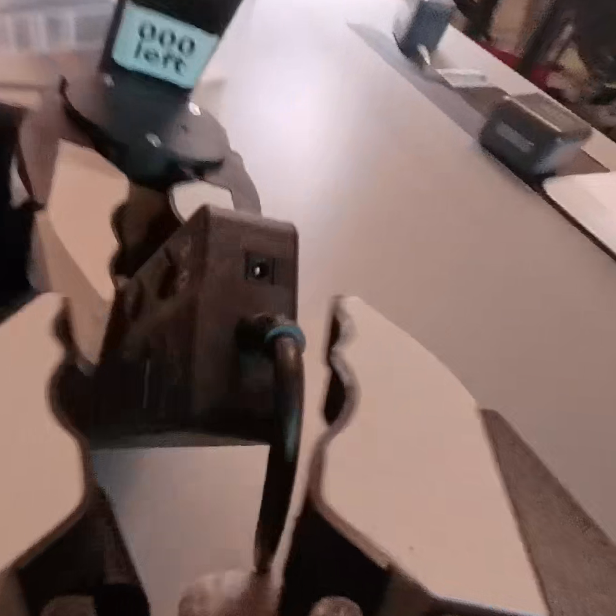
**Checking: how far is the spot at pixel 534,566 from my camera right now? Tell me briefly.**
The spot at pixel 534,566 lies at roughly 7.2 centimetres from the camera.

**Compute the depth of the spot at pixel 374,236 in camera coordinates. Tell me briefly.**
Along the camera's viewing axis, the spot at pixel 374,236 is 41.8 centimetres out.

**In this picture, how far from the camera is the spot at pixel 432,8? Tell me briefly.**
Looking through the camera, the spot at pixel 432,8 is about 67.6 centimetres away.

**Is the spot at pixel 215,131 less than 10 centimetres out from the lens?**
No

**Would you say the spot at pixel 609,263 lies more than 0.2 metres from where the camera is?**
Yes

